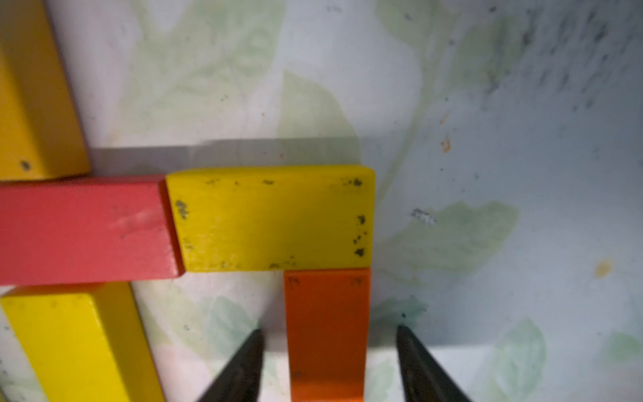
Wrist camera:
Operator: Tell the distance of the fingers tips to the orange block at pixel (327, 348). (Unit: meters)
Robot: 0.015 meters
